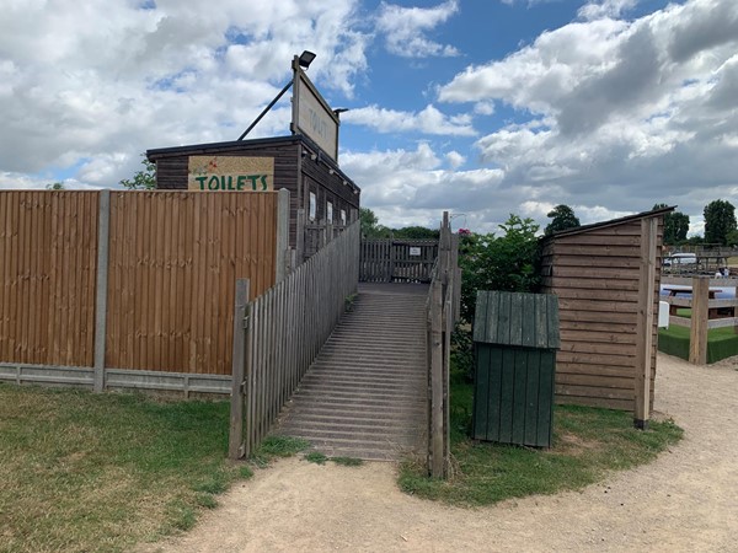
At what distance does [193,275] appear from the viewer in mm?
7344

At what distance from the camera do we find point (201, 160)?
12.4 m

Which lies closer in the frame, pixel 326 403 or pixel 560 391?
pixel 326 403

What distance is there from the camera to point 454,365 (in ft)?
32.7

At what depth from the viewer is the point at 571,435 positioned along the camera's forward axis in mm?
6477

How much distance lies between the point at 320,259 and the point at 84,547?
527 cm

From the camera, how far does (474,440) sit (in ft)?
19.9

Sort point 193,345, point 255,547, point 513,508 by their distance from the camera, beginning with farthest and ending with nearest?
point 193,345 > point 513,508 > point 255,547

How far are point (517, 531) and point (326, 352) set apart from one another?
4.72 meters

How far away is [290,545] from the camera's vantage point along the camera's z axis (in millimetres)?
3705

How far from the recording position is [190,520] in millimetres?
3865

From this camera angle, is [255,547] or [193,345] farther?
[193,345]

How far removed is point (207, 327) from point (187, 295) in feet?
1.76

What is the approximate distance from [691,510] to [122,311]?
281 inches

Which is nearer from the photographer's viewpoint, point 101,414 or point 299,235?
point 101,414

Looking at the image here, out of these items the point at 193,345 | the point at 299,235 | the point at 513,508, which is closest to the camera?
the point at 513,508

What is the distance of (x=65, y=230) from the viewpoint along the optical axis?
7.52 metres

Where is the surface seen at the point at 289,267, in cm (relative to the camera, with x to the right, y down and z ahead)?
(-108, -13, 709)

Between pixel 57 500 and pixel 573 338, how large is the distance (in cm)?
686

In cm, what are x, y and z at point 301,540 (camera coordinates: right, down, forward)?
(-49, 191, 378)

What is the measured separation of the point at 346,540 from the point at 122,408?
13.5 feet

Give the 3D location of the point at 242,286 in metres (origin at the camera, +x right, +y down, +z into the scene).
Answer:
(-1.24, 0.10, 5.11)

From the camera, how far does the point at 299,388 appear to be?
702 centimetres
